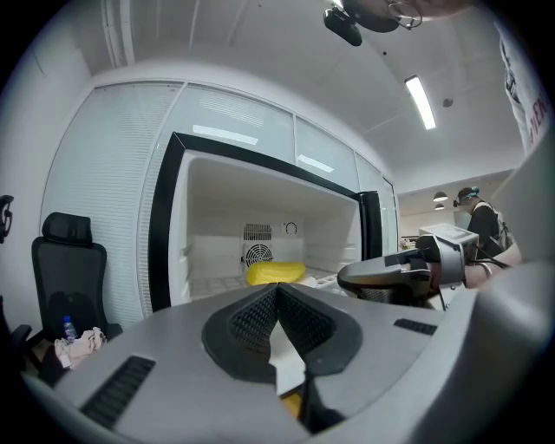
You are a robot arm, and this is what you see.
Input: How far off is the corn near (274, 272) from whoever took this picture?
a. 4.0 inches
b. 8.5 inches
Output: b
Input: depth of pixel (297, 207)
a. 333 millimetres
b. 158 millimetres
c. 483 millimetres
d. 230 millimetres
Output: a
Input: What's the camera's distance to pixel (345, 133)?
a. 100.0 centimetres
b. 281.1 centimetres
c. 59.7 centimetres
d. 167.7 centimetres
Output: d
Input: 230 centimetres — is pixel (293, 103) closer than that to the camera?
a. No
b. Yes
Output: b
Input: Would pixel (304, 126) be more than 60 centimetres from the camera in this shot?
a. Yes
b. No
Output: a
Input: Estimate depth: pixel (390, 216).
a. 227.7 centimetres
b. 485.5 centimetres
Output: a
